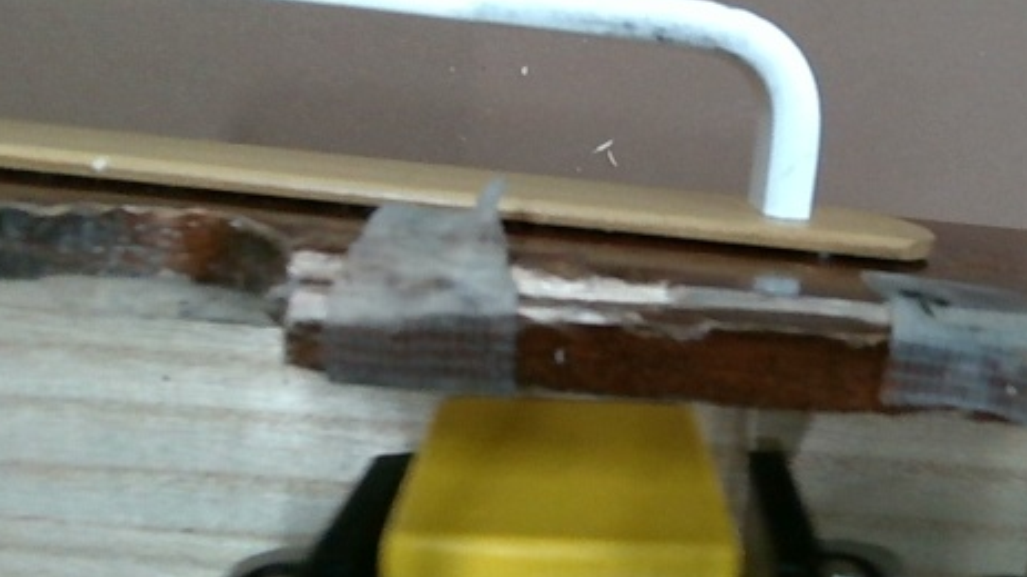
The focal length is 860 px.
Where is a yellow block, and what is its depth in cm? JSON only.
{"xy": [560, 551], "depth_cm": 11.7}
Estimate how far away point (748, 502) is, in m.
0.152
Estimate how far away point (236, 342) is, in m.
0.157
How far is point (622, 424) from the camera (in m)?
0.152
